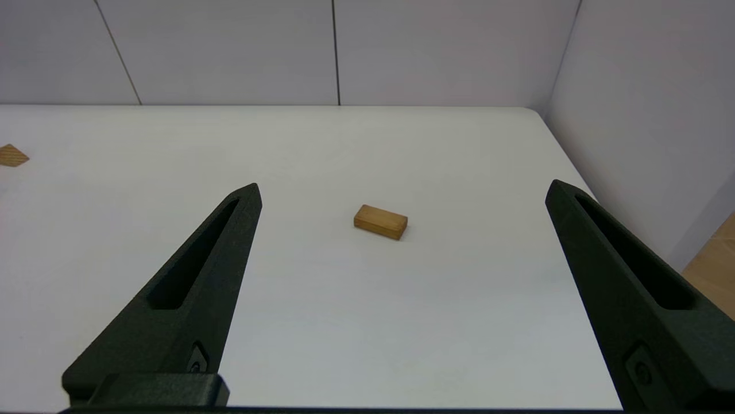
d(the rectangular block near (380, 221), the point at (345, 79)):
34.3 centimetres
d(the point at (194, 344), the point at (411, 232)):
37.6 centimetres
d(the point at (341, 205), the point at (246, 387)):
24.6 centimetres
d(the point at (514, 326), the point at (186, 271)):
32.3 centimetres
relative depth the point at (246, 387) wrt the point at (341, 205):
-18.1 centimetres
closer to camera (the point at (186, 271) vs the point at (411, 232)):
the point at (186, 271)
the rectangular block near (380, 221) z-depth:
43.7 centimetres
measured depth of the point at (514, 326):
34.1 centimetres
